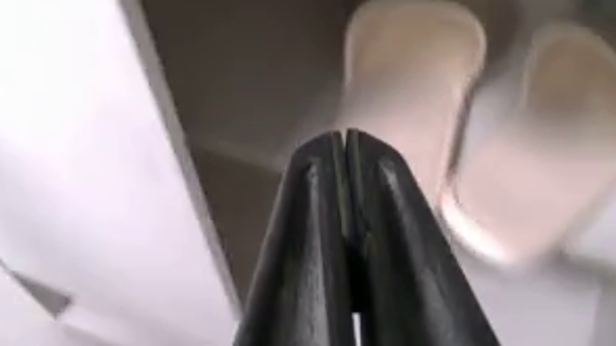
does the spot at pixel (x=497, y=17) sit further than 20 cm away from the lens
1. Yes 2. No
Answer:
1
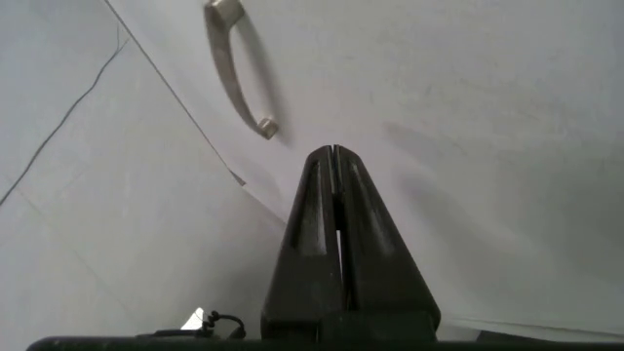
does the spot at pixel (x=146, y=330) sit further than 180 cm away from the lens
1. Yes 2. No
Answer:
2
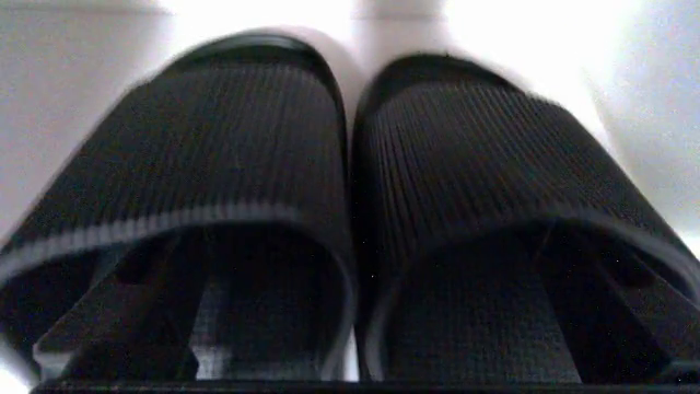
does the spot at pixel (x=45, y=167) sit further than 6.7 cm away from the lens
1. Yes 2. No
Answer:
1
